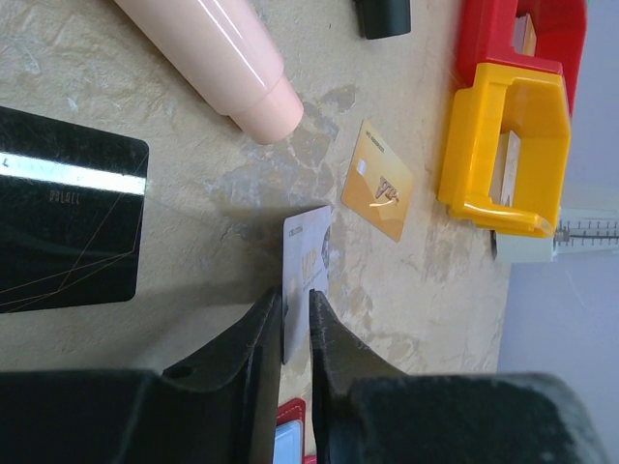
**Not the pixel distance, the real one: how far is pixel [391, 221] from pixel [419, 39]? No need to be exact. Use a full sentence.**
Pixel [391, 221] and pixel [419, 39] are 13 centimetres apart.

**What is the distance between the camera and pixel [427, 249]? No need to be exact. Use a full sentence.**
The distance from the camera to pixel [427, 249] comes out to 33 centimetres.

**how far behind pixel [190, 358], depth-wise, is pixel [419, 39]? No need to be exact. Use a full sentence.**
In this image, pixel [419, 39] is behind pixel [190, 358] by roughly 19 centimetres.

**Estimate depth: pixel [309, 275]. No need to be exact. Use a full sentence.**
Pixel [309, 275] has a depth from the camera of 18 centimetres.

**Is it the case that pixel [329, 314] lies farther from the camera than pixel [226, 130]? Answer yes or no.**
no

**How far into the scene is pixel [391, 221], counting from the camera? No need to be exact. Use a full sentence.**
In this image, the depth of pixel [391, 221] is roughly 27 centimetres.

